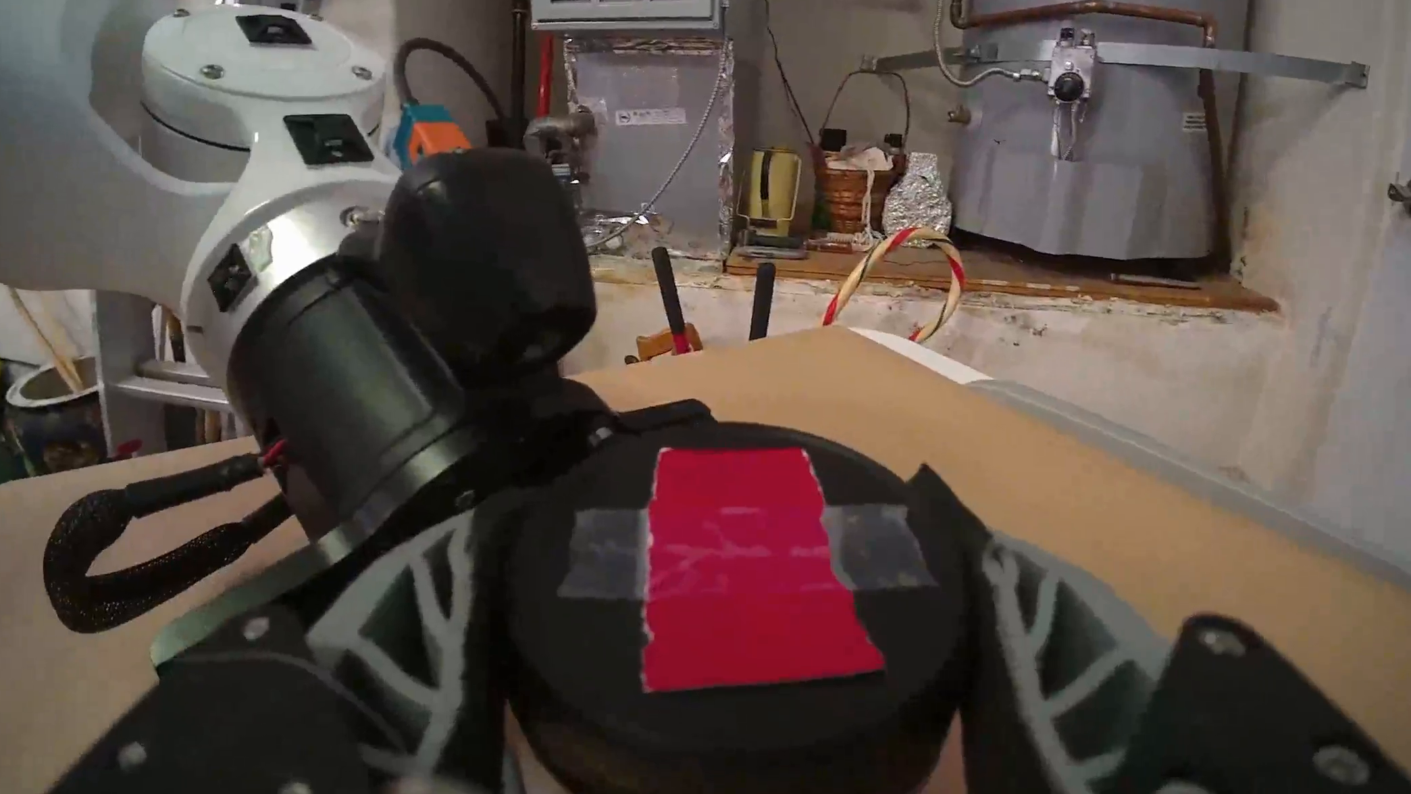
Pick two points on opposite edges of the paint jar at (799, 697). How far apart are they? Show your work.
Physical size ~ 5.7 cm
Edges: (513, 712), (961, 690)
Size in pixels = sqrt((961 - 513)**2 + (712 - 690)**2) = 449 px
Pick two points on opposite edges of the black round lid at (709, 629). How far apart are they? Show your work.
Physical size ~ 5.9 cm
Edges: (507, 621), (966, 640)
Size in pixels = sqrt((966 - 507)**2 + (640 - 621)**2) = 459 px
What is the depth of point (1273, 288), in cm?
123.8
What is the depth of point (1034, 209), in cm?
128.0
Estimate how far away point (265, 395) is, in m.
0.137
